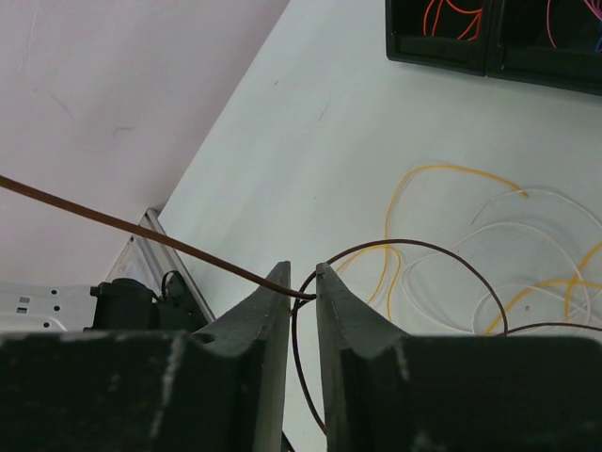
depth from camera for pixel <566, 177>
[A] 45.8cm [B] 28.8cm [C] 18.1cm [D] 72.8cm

[B]

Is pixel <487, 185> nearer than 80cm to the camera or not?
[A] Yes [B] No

[A]

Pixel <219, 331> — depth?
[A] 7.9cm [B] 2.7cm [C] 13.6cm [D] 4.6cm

[A]

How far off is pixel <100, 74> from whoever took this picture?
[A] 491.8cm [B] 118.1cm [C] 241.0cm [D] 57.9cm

[D]

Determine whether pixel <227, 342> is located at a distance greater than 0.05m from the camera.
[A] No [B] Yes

[B]

